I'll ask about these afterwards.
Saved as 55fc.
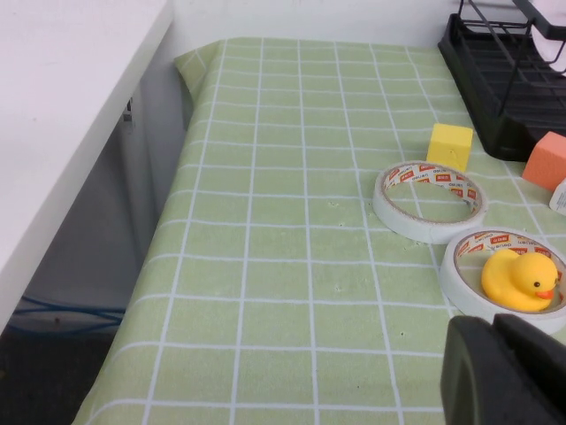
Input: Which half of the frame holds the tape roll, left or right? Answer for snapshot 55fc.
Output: right
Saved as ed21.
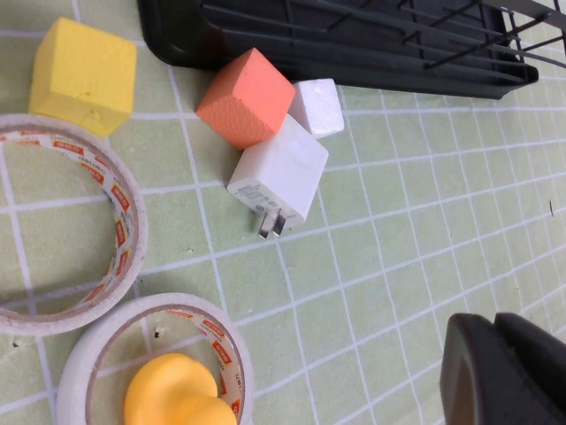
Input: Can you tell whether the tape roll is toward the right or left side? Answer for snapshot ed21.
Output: left
